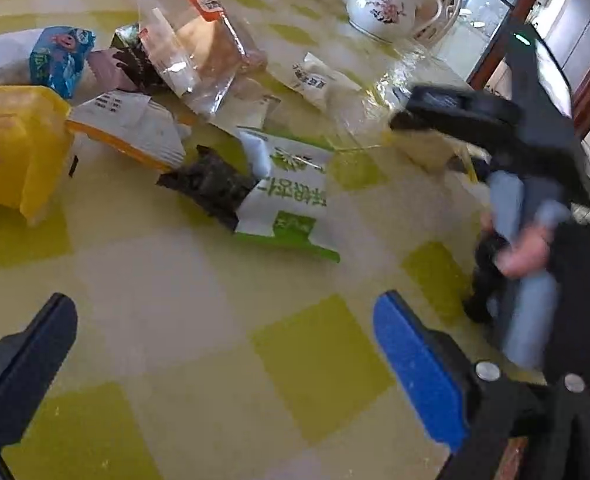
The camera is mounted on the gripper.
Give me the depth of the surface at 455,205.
approx. 0.30 m
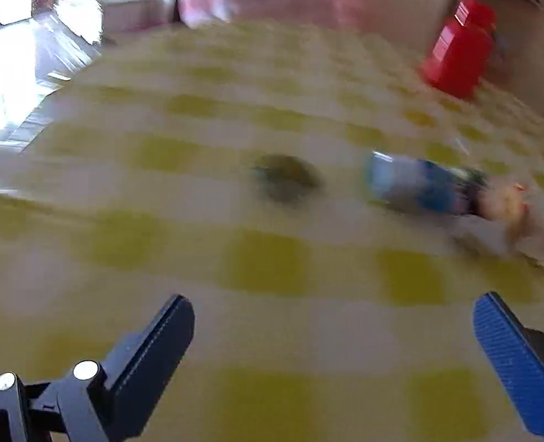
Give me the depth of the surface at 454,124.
approx. 0.52 m
